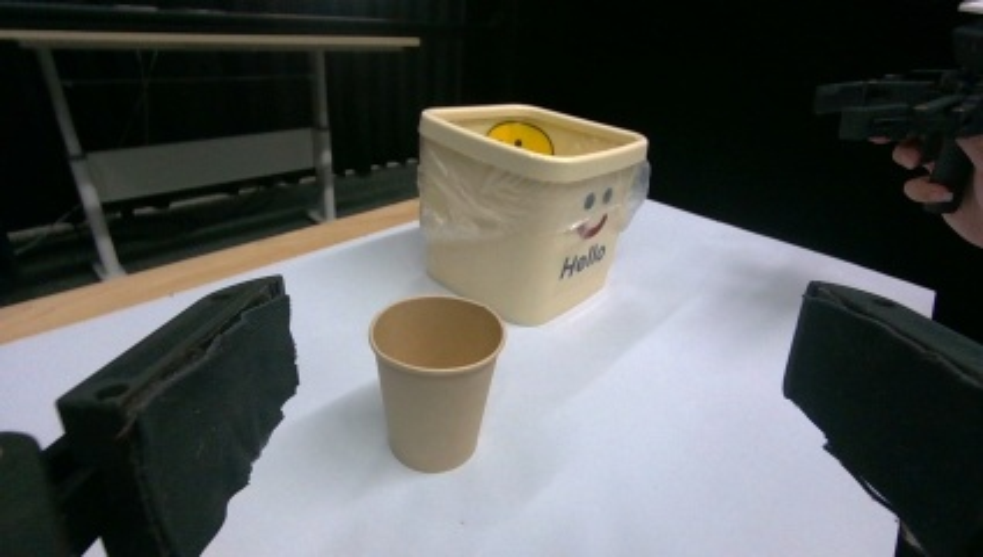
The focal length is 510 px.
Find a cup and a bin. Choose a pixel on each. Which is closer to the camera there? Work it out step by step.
Cup: pixel (434, 333), depth ~ 31.2 cm
Bin: pixel (529, 172), depth ~ 36.5 cm
Comparison: 31.2 < 36.5
Closer: cup
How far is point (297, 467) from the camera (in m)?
0.284
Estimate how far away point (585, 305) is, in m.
0.475
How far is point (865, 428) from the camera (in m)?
0.074
